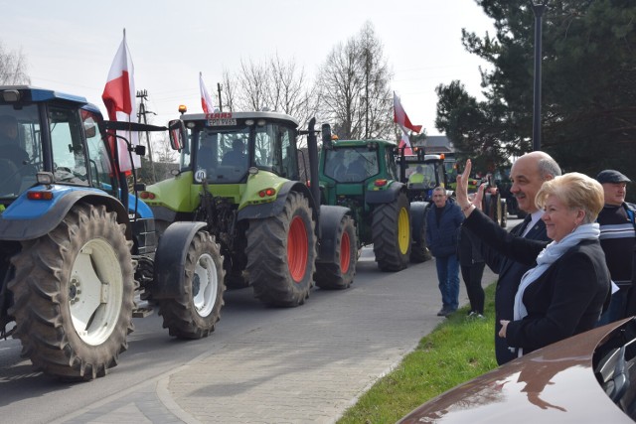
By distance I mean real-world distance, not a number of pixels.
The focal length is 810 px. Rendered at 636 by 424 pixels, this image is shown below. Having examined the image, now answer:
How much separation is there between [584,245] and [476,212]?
0.87m

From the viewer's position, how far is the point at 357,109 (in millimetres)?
40375

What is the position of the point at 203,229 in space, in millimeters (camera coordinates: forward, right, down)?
(9891, -1407, 219)

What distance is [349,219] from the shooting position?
1278 cm

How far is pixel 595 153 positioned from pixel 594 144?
0.75ft

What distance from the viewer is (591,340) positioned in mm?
2916

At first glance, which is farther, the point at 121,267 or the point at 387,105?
the point at 387,105

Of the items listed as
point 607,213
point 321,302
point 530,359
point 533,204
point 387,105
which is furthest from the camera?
point 387,105

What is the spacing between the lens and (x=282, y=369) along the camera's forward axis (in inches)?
276

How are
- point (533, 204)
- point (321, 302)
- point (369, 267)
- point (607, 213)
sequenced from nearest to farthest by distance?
point (533, 204), point (607, 213), point (321, 302), point (369, 267)

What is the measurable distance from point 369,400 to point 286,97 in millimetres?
30532

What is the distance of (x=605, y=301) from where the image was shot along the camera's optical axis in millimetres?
3568

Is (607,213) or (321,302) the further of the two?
(321,302)

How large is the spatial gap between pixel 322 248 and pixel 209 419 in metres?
6.60

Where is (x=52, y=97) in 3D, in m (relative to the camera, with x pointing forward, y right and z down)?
(6.99, -2.30, -0.99)

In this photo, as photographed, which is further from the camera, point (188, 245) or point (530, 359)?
point (188, 245)

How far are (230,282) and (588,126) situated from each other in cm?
1114

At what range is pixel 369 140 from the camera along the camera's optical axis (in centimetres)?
1569

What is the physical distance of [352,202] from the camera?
15.4 meters

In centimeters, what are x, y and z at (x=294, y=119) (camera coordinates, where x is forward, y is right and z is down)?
(1167, -34, -134)

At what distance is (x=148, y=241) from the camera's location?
8.90 meters

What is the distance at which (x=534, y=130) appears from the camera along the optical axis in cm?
1433

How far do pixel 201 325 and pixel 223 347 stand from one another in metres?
0.59
